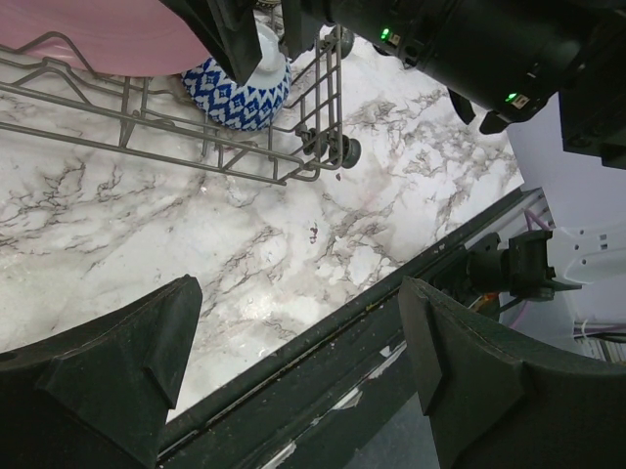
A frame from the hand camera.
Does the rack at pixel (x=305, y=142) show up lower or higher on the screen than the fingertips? higher
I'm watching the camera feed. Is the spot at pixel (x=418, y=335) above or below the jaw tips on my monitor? below
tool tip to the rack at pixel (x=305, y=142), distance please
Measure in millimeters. roughly 287 mm
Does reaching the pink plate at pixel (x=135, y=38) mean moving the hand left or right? left
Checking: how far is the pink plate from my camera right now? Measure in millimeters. roughly 319 mm
